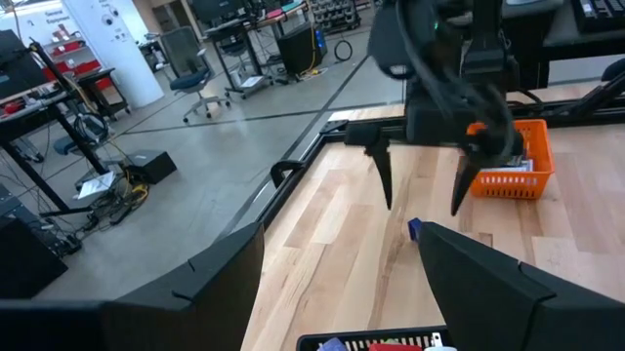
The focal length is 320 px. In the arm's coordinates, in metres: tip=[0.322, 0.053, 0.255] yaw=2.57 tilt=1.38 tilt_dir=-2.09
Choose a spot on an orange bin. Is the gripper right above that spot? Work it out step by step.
Orange bin: pixel (495, 184)
Spot straight below the gripper: below the picture
Gap right in the picture: about 0.191 m
Gap up in the picture: about 0.304 m
Picture right, in the arm's axes = (cos(yaw), sin(yaw)) = (cos(2.57), sin(2.57)) = (-0.841, 0.541)
Picture up, in the arm's axes = (-sin(yaw), cos(yaw)) = (-0.541, -0.841)
Move = gap right * picture right + gap up * picture up = 0.191 * (-0.841, 0.541) + 0.304 * (-0.541, -0.841) = (-0.325, -0.152) m
Target = tip + move = (0.322, 0.053) + (-0.325, -0.152) = (-0.003, -0.099) m
Length of the move = sqrt((-0.325)^2 + (-0.152)^2) = 0.359 m
Lined up (within 0.02 m)? 0.359 >= 0.02, so no
